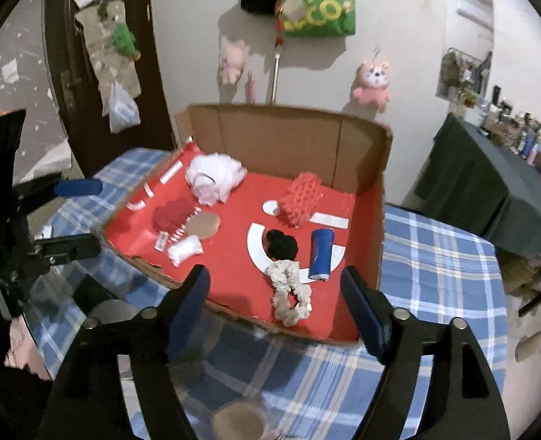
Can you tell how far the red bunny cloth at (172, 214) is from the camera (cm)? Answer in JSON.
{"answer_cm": 31.5}
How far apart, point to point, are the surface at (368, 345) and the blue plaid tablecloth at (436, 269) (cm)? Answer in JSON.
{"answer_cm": 27.6}
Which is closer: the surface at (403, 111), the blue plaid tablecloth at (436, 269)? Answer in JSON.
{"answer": "blue plaid tablecloth at (436, 269)"}
